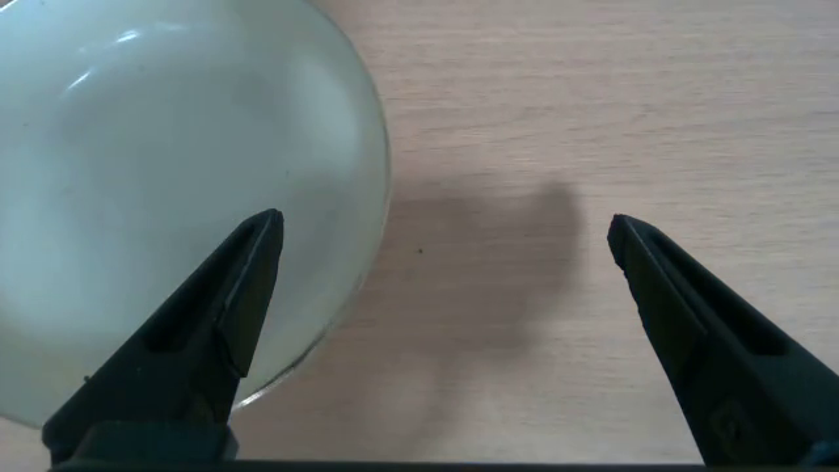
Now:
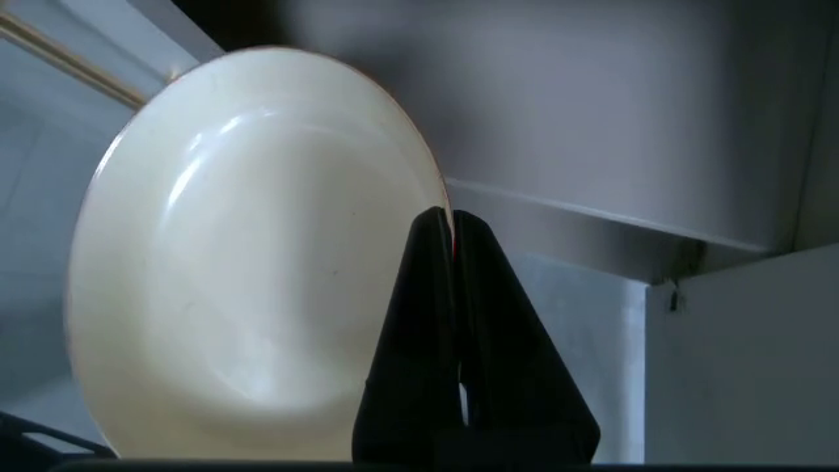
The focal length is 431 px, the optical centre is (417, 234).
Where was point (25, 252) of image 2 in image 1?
out of view
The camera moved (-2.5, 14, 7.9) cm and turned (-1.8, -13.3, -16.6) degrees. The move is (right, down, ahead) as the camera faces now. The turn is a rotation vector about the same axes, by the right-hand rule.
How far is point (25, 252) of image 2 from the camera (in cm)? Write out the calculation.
Match in image 1: out of view, so can't triangulate
Estimated depth ≈ 62.6 cm
